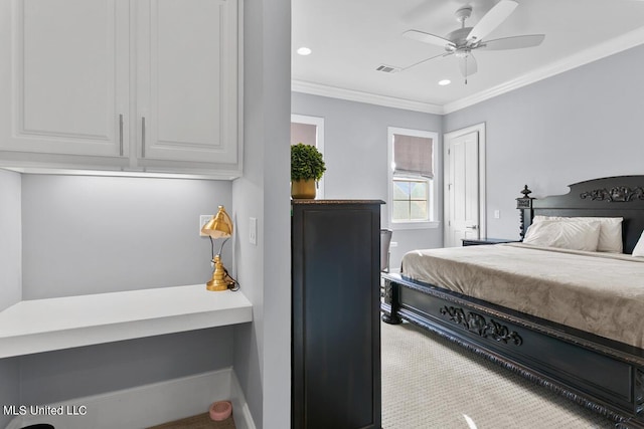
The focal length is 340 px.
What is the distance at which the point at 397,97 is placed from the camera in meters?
5.41

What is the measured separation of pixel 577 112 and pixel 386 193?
2.61 m

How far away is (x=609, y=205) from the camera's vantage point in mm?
3555

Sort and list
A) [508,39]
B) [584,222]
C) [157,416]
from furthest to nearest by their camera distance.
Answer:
[584,222]
[508,39]
[157,416]

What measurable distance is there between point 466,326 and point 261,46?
2454mm

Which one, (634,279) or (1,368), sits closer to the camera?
(1,368)

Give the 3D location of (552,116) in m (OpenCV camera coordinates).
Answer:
(2.92, -1.25, 4.24)

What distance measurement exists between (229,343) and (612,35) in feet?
15.3

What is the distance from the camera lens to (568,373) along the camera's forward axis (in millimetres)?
1945

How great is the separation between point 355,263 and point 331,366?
51cm

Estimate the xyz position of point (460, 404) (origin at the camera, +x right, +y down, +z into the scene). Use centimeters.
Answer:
(86, 118, 207)

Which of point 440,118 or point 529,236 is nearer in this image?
point 529,236

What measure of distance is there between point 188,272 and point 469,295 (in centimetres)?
211

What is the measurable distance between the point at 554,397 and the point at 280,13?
2720 mm

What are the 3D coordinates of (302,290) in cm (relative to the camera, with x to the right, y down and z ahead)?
(-9, 35, 155)

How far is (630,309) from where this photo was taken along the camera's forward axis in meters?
1.73

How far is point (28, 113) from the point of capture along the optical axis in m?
1.36

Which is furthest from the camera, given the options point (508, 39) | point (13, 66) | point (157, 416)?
point (508, 39)

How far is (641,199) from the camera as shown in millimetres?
3311

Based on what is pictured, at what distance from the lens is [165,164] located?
1587 millimetres

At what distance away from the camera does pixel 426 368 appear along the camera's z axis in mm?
2543

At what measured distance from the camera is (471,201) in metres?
5.34

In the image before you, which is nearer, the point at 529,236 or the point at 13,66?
the point at 13,66
